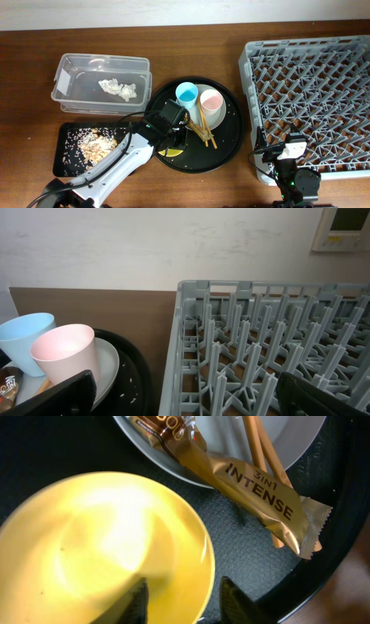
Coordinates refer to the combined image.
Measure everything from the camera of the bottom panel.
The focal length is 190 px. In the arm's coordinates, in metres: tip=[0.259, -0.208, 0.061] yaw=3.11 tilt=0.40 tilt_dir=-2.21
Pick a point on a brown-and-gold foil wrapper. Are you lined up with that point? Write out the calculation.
Brown-and-gold foil wrapper: pixel (254, 494)
Where the gripper would land: (167, 553)
Offset right in the picture: about 0.050 m
Offset up in the picture: about 0.048 m
Picture right, in the arm's axes = (cos(yaw), sin(yaw)) = (cos(3.11), sin(3.11)) = (-1.000, 0.032)
Picture up, in the arm's axes = (-sin(yaw), cos(yaw)) = (-0.032, -1.000)
Move = offset right * picture right + offset up * picture up = 0.050 * (-1.000, 0.032) + 0.048 * (-0.032, -1.000) = (-0.052, -0.046) m
Target = tip + move = (0.259, -0.208) + (-0.052, -0.046) = (0.207, -0.254) m
Length of the move = sqrt((-0.052)^2 + (-0.046)^2) = 0.069 m
Lined up (within 0.02 m)? 0.069 >= 0.02, so no
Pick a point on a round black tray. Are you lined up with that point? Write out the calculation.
Round black tray: pixel (46, 451)
Where the gripper would land: (167, 553)
Offset right in the picture: about -0.083 m
Offset up in the picture: about 0.075 m
Picture right, in the arm's axes = (cos(yaw), sin(yaw)) = (cos(3.11), sin(3.11)) = (-1.000, 0.032)
Picture up, in the arm's axes = (-sin(yaw), cos(yaw)) = (-0.032, -1.000)
Move = offset right * picture right + offset up * picture up = -0.083 * (-1.000, 0.032) + 0.075 * (-0.032, -1.000) = (0.081, -0.078) m
Target = tip + move = (0.259, -0.208) + (0.081, -0.078) = (0.340, -0.286) m
Length of the move = sqrt(0.081^2 + (-0.078)^2) = 0.112 m
Lined up (within 0.02 m)? 0.112 >= 0.02, so no
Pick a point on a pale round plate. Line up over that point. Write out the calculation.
Pale round plate: pixel (231, 433)
Where the gripper would land: (167, 553)
Offset right in the picture: about 0.055 m
Offset up in the picture: about 0.098 m
Picture right, in the arm's axes = (cos(yaw), sin(yaw)) = (cos(3.11), sin(3.11)) = (-1.000, 0.032)
Picture up, in the arm's axes = (-sin(yaw), cos(yaw)) = (-0.032, -1.000)
Move = offset right * picture right + offset up * picture up = 0.055 * (-1.000, 0.032) + 0.098 * (-0.032, -1.000) = (-0.058, -0.096) m
Target = tip + move = (0.259, -0.208) + (-0.058, -0.096) = (0.201, -0.304) m
Length of the move = sqrt((-0.058)^2 + (-0.096)^2) = 0.112 m
Lined up before moving (within 0.02 m)? 0.112 >= 0.02, so no
